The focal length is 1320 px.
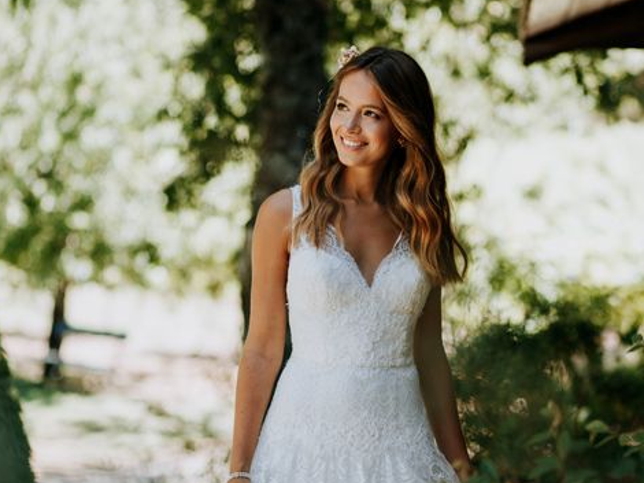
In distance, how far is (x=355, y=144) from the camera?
138 inches

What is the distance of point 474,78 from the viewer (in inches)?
496

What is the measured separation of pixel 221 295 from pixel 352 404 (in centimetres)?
1556

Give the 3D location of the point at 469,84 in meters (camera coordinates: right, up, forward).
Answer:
(1.50, 1.60, 13.47)

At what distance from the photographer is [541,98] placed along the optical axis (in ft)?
50.1

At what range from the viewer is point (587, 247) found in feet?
45.7

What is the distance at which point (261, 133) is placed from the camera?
27.4ft

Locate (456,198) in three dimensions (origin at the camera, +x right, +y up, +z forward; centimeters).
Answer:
(107, 34, 1048)

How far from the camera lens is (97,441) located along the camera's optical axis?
13.2m

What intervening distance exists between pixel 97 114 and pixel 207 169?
4.74 metres

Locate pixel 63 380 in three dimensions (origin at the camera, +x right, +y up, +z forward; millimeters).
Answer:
(-3544, -1910, 18253)

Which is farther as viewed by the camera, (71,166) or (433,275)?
(71,166)

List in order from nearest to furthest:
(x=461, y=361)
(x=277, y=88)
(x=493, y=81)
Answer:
1. (x=461, y=361)
2. (x=277, y=88)
3. (x=493, y=81)

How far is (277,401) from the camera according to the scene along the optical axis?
11.7 feet

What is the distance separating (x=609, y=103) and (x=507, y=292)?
221 cm

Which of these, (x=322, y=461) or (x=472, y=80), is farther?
(x=472, y=80)

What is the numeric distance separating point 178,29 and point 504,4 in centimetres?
481

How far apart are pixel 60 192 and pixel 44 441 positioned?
4.05 meters

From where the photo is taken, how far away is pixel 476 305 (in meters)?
8.17

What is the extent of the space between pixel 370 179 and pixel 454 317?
175 inches

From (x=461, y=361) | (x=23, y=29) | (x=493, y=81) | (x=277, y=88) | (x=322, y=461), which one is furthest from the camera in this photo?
(x=23, y=29)

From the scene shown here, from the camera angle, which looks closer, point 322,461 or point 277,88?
point 322,461

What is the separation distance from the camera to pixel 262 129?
8.30 meters
